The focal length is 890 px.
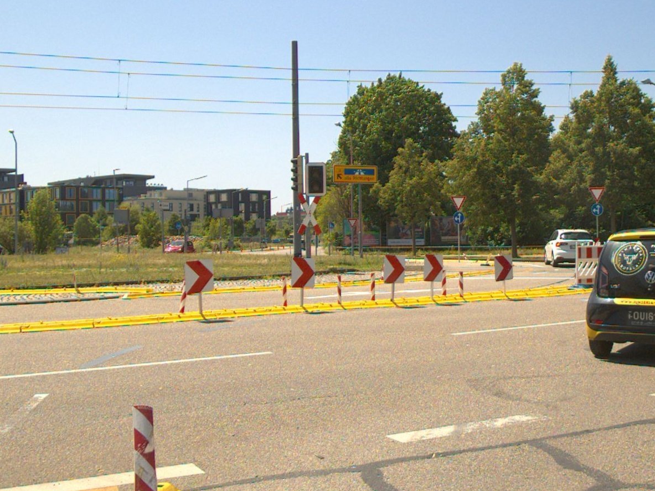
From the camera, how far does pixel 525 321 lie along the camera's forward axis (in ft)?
46.2

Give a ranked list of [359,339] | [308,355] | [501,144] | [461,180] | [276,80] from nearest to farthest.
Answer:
[308,355] → [359,339] → [276,80] → [501,144] → [461,180]

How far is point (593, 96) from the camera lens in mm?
58067

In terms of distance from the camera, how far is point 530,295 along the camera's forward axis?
737 inches

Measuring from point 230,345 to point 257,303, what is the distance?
6.20 m

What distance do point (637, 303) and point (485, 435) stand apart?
3357 millimetres

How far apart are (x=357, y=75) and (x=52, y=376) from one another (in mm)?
22752

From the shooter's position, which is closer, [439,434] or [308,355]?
[439,434]

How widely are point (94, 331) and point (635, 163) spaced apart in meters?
47.4

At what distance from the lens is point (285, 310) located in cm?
1550

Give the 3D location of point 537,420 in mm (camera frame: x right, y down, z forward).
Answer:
(1671, 1328, 7033)

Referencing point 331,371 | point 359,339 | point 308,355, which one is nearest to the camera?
point 331,371

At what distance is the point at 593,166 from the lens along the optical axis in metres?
55.4

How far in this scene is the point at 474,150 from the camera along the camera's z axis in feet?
201

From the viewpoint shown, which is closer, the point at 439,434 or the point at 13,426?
the point at 439,434

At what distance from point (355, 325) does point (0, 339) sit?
499 centimetres

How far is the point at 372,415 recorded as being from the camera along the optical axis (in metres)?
7.38

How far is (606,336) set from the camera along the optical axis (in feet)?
31.1

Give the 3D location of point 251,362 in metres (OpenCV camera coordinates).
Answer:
(-0.84, 1.24, 10.11)

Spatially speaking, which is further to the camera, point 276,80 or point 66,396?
point 276,80

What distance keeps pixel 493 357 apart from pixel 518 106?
179 ft

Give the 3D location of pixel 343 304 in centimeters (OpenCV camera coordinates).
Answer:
(29, 102, 1647)

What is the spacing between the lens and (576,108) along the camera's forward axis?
57329mm
